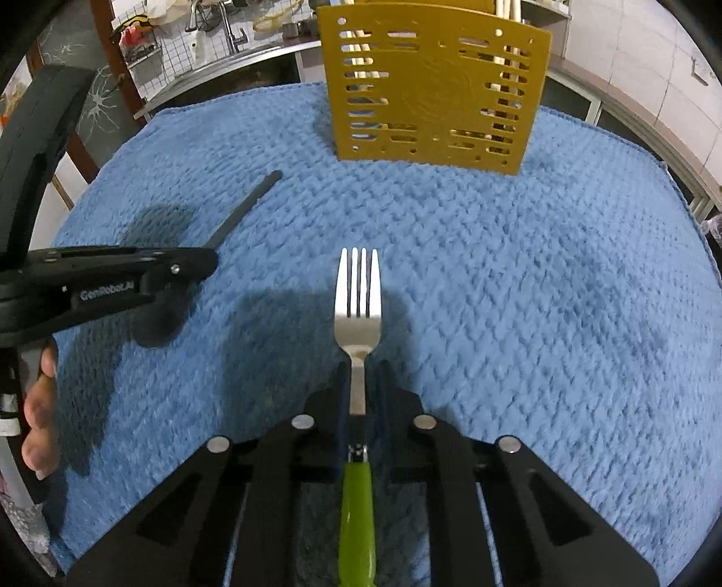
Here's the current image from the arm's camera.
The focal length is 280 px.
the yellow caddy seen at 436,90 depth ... 145 millimetres
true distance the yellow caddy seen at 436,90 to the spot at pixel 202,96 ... 1045 millimetres
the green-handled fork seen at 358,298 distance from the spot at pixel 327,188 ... 97 millimetres
